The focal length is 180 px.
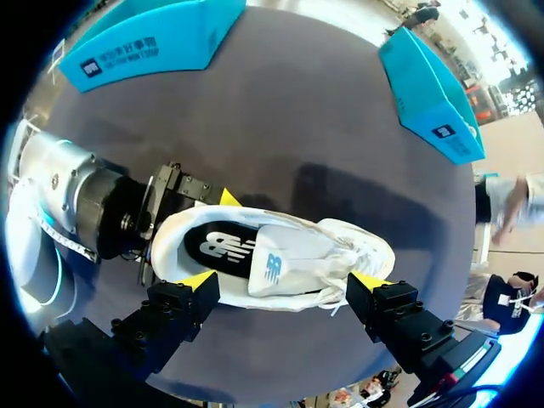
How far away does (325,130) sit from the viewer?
0.844 ft

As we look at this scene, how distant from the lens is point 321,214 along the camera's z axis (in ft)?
0.815

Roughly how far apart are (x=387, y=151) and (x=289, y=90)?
0.211 meters

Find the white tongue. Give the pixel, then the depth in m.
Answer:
(286, 266), 0.149 m

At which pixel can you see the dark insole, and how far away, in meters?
[222,248], 0.173 meters

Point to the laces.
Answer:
[361,254]

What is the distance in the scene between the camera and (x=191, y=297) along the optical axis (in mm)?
74

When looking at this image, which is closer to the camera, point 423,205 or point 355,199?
point 355,199

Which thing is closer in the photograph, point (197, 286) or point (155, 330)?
point (155, 330)

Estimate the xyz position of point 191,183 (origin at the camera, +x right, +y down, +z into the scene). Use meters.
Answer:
(-0.095, -0.027, 0.166)

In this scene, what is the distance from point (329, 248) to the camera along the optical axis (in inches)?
5.91

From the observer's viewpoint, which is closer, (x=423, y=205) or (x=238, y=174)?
(x=238, y=174)

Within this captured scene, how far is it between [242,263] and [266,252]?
4.9 cm

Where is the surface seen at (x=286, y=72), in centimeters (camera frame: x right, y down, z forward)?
(0.5, -23.8, 24.7)

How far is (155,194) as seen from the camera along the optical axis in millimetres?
139

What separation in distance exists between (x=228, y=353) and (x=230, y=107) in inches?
14.68

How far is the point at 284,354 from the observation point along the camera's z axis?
0.223m

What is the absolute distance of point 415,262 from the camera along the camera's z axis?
0.302m

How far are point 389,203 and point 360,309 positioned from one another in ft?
0.844

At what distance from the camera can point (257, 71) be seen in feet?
0.768
